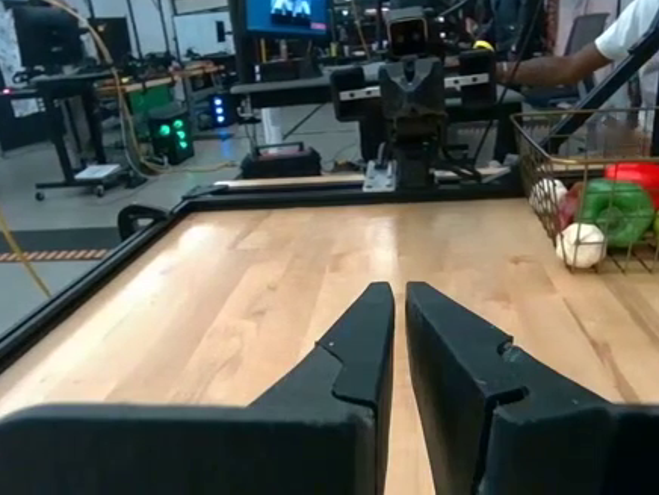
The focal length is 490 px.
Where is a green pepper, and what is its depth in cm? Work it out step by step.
Pixel: (617, 202)
Edges: (582, 202), (651, 223)
Span in pixels = √((651 - 582)² + (223 - 202)²) = 72 px
Physical span ≈ 7.3 cm
Distance = focal length · physical span / span in pixels = 490 · 7.3 / 72 = 49.7 cm
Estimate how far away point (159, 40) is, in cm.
571.1
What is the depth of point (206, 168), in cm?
494.1
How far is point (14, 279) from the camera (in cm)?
276.4
